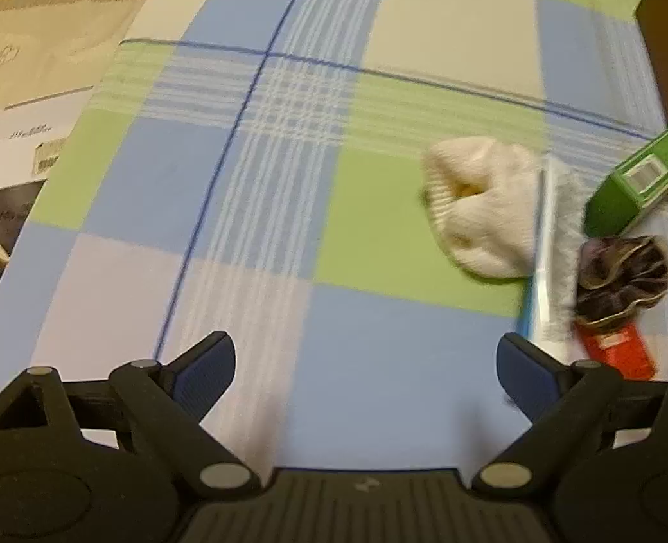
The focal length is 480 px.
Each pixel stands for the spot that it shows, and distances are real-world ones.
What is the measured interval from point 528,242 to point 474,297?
0.154 ft

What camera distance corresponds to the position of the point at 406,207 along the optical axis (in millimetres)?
283

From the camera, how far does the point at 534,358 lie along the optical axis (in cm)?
11.5

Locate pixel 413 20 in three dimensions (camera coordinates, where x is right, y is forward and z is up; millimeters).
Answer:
(63, 353, 205)

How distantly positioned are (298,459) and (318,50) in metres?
0.28

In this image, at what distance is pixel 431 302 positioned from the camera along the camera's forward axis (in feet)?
0.85

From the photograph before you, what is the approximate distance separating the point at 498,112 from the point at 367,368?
206 mm

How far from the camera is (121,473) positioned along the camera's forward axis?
61mm

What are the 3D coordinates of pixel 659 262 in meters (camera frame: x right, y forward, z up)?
(0.175, 0.218, 0.001)

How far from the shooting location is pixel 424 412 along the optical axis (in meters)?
0.23

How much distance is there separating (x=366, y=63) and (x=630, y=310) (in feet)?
0.81

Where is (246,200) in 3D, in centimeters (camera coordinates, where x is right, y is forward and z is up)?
(-5.2, 27.9, 4.1)

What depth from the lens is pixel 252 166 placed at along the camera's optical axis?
0.946 feet

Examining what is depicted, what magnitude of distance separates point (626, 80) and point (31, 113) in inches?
22.42

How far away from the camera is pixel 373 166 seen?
29.3cm

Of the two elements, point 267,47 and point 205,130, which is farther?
point 267,47

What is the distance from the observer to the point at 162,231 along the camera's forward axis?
0.877ft

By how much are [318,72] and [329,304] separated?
0.17m

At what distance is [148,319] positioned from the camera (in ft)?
0.81

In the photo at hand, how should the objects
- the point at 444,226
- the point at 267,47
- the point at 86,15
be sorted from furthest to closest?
the point at 86,15, the point at 267,47, the point at 444,226

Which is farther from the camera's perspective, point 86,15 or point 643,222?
point 86,15

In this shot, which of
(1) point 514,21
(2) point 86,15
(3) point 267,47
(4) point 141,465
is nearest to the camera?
(4) point 141,465

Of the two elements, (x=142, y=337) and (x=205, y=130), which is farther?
(x=205, y=130)
